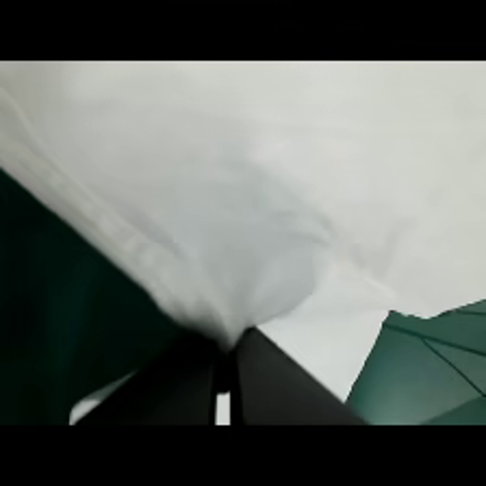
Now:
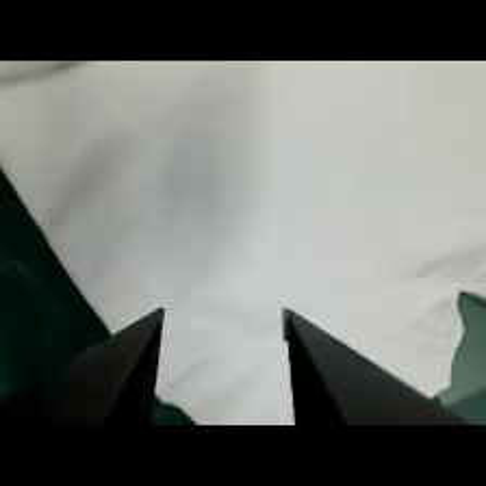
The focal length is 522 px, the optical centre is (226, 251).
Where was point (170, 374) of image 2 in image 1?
hidden
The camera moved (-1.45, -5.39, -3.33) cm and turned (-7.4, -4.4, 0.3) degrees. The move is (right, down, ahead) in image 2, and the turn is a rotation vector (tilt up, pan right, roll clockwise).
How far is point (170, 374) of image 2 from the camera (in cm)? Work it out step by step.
In image 1: hidden, so can't triangulate
Depth by eye ~ 29.8 cm
